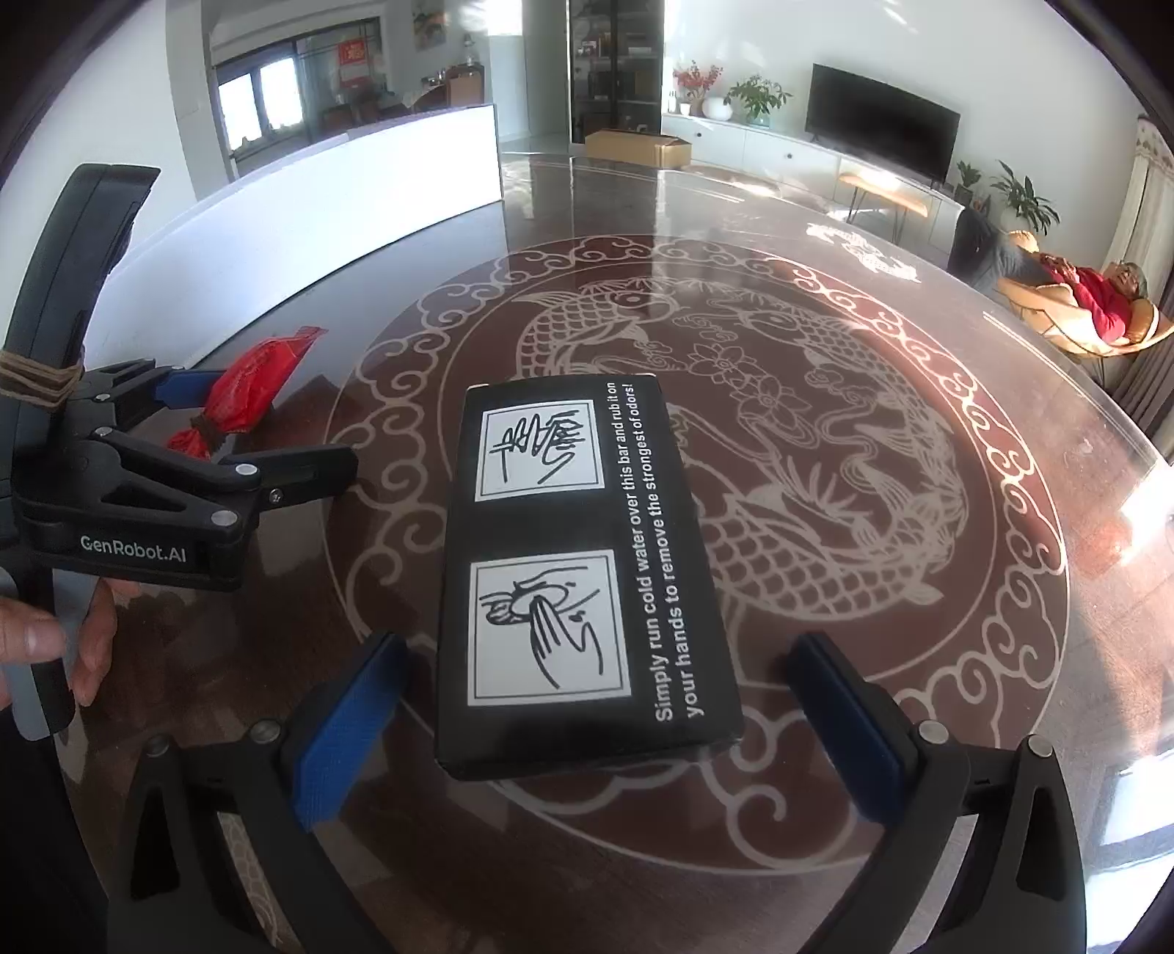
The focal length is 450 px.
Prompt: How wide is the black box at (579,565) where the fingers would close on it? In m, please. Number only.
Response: 0.060

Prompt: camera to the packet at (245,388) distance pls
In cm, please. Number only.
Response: 14.1

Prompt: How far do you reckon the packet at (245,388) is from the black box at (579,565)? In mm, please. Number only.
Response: 159

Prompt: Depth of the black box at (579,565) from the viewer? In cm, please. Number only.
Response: 10.0

